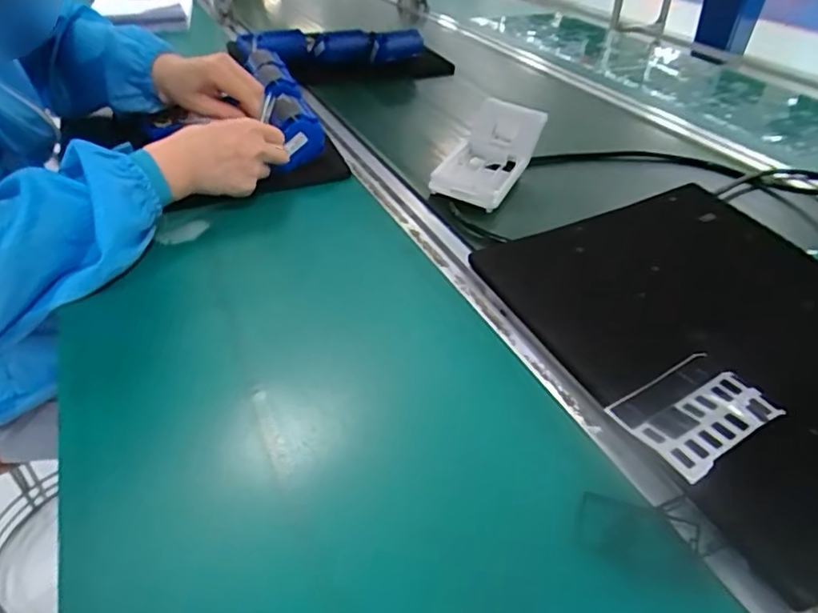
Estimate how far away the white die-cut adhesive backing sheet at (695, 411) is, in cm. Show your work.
Edge pixels: (604, 409), (785, 414)
Physical size ~ 11.3 cm
Size in the image = sqrt((785 - 604)**2 + (414 - 409)**2) = 181 px
Focal length ~ 580 px
Depth = focal length * physical size / size in the image = 580 * 11.3 / 181 = 36.2 cm
